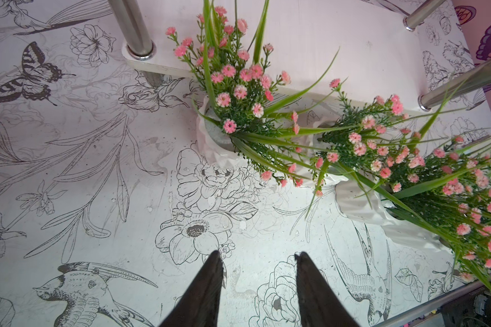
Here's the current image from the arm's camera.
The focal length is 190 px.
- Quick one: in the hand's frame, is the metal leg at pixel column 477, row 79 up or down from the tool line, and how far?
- Move 5.6cm up.
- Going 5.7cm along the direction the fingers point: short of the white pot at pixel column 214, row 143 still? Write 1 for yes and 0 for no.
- 1
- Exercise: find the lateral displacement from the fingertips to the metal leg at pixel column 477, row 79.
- 31.2cm to the right or so.
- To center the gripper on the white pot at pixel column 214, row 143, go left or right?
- Left, no doubt.
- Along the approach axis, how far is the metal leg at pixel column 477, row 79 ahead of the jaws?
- Close to 22.7cm.
